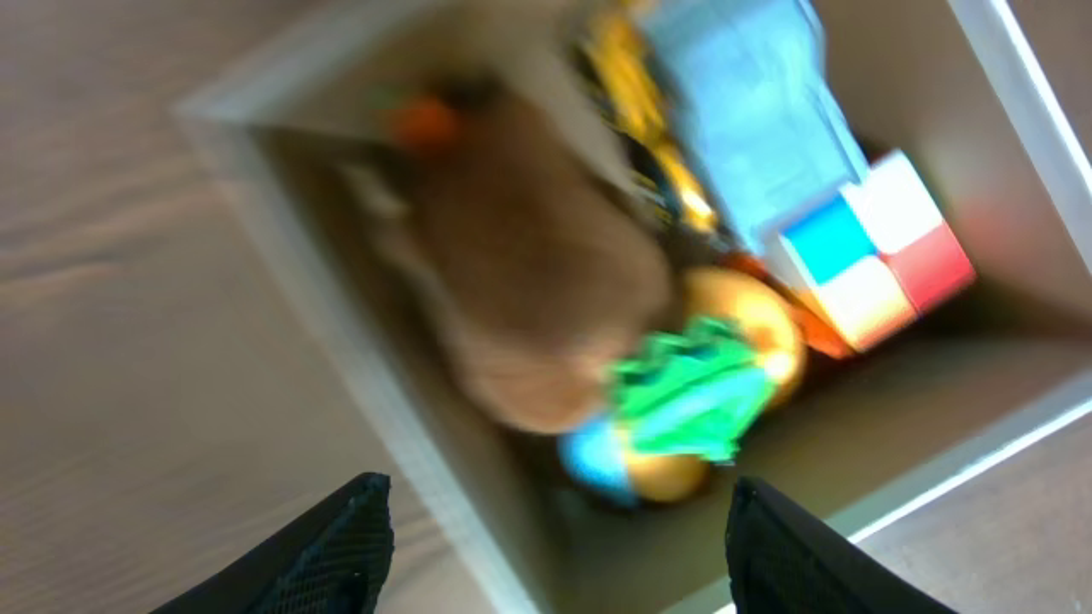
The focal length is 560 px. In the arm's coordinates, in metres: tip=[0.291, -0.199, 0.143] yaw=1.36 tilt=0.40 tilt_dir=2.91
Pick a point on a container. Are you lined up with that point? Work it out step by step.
Container: pixel (973, 384)
Going straight down, the gripper lands at: (545, 398)
Offset right in the picture ≈ 0.136 m
Offset up in the picture ≈ 0.006 m
Picture right, in the arm's axes = (cos(yaw), sin(yaw)) = (cos(1.36), sin(1.36)) = (0.209, 0.978)
Picture up, in the arm's axes = (-sin(yaw), cos(yaw)) = (-0.978, 0.209)
Move = offset right · picture right + offset up · picture up = 0.136 · (0.209, 0.978) + 0.006 · (-0.978, 0.209) = (0.023, 0.134) m
New position = tip + move = (0.291, -0.199) + (0.023, 0.134) = (0.314, -0.065) m
Distance to move = √(0.023² + 0.134²) = 0.136 m
Lined up (within 0.02 m)? 0.136 ≥ 0.02, so no
